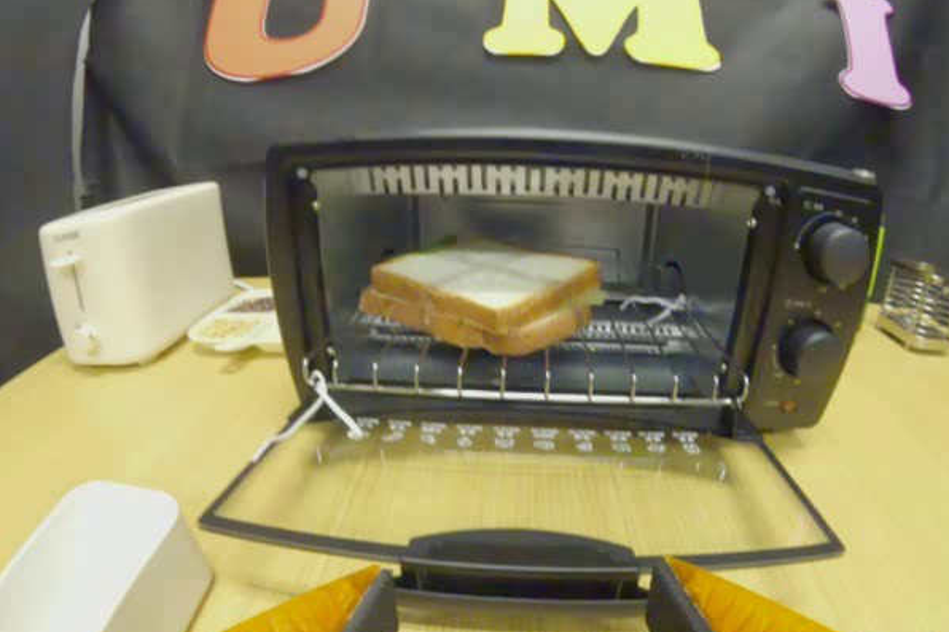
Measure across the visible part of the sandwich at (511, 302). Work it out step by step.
True size ≈ 12.8 cm
Opposite edges: (366, 288), (591, 310)
Size in the image = √((591 - 366)² + (310 - 288)²) = 226 px
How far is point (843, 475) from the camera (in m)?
0.265
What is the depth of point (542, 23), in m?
0.552
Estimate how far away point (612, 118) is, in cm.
61.3
